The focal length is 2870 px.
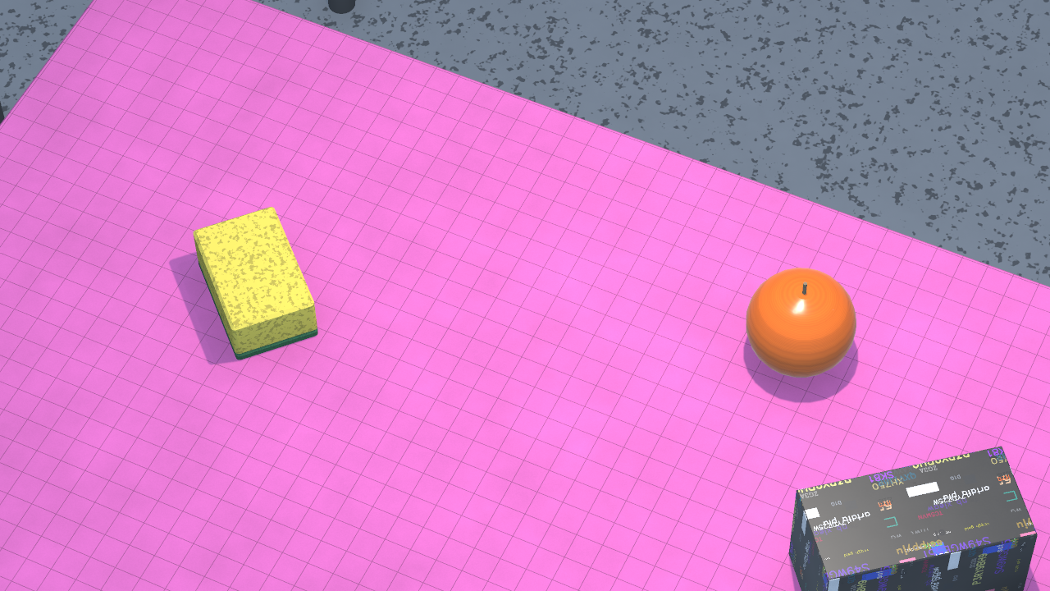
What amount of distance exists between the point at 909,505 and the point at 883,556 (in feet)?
0.130

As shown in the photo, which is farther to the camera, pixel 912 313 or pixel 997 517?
pixel 912 313

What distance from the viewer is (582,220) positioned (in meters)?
1.922

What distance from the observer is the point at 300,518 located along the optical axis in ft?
5.869

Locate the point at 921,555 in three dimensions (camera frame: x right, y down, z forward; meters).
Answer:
(0.232, 0.152, 1.679)

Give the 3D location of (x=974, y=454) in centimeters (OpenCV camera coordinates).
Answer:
(26.9, 9.5, 172.0)

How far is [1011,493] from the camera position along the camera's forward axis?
1.703 metres

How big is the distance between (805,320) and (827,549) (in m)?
0.176

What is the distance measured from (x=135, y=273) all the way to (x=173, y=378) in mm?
90

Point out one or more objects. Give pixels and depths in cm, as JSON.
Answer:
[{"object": "sponge", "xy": [255, 283], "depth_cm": 185.0}]

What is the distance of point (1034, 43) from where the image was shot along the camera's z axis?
2.923 meters

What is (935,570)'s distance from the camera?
1.692 metres

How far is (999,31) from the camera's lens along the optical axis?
115.50 inches

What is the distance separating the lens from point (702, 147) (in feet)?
9.353

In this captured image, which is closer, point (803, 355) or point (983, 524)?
point (983, 524)

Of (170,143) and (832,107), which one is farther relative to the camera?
(832,107)

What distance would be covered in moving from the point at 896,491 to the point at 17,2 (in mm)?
1533

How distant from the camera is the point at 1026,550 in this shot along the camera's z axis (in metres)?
1.699
